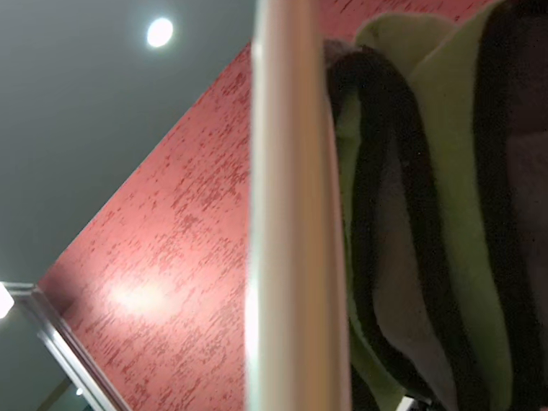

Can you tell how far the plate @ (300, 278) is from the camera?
Roughly 7.1 cm.
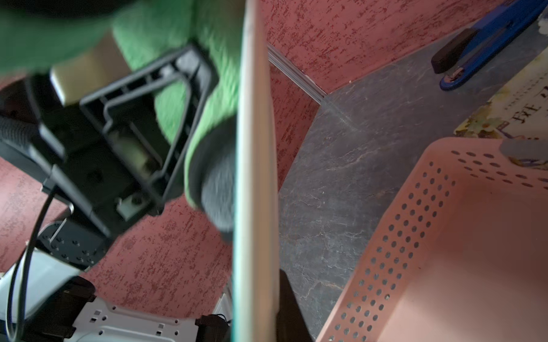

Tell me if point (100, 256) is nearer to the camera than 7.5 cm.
Nope.
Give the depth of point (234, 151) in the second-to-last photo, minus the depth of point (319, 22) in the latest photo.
28.6 cm.
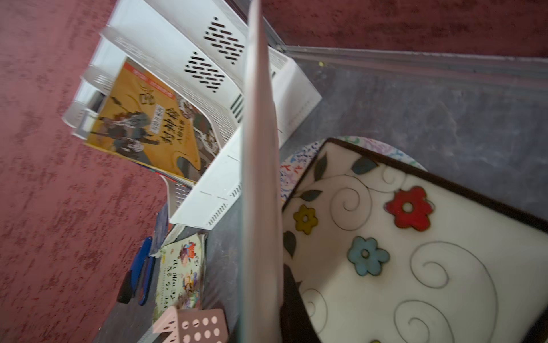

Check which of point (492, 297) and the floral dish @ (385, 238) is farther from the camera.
The floral dish @ (385, 238).
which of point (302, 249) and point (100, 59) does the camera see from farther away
Point (100, 59).
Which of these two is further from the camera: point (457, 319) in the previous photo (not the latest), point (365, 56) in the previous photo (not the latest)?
Point (365, 56) in the previous photo (not the latest).
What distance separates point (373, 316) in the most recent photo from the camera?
Roughly 16.6 cm.
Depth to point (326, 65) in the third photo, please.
Roughly 33.7 cm.
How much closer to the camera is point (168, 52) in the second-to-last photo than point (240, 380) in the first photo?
71.5 cm.
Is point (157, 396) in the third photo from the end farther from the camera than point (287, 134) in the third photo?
Yep.
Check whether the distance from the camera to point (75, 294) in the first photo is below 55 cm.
Nope.
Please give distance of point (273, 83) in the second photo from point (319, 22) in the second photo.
Roughly 25.4 cm.
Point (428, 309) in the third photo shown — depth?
Roughly 14.6 cm.
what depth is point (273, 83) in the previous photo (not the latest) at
Roughly 78.5 cm.
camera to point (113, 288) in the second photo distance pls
Roughly 59.1 cm.
